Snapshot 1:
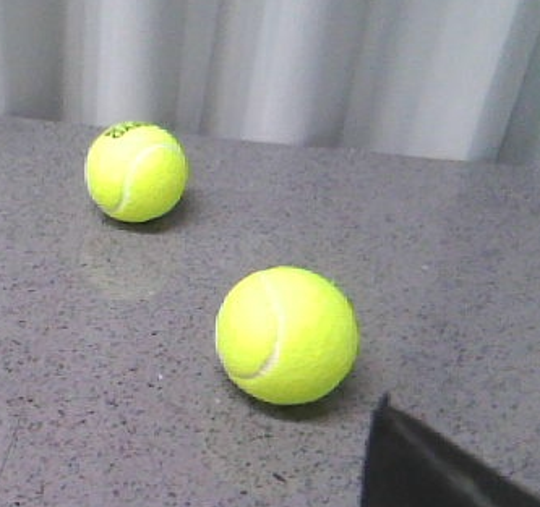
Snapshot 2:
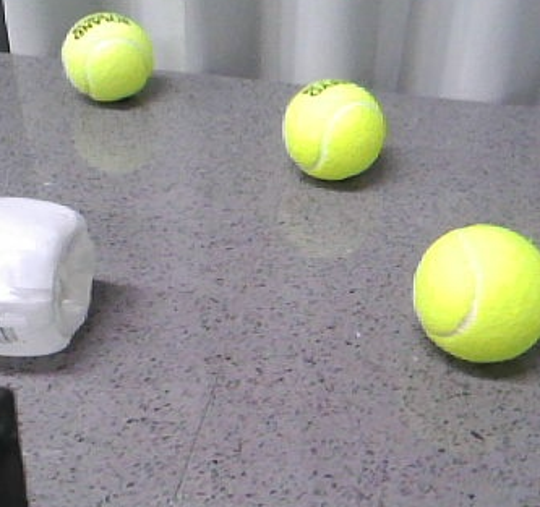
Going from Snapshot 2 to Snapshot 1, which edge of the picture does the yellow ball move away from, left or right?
right
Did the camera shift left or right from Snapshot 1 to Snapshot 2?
left
